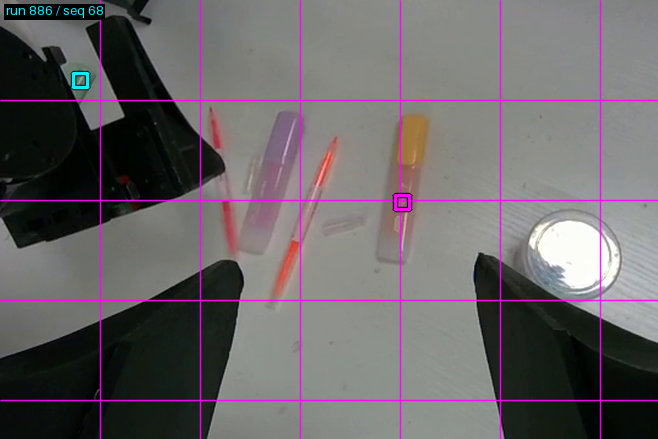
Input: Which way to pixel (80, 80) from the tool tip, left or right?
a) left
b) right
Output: a
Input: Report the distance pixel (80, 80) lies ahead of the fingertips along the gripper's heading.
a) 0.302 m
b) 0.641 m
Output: a
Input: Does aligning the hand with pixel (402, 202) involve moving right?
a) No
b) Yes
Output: b
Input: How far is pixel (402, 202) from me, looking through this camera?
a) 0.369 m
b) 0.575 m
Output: a
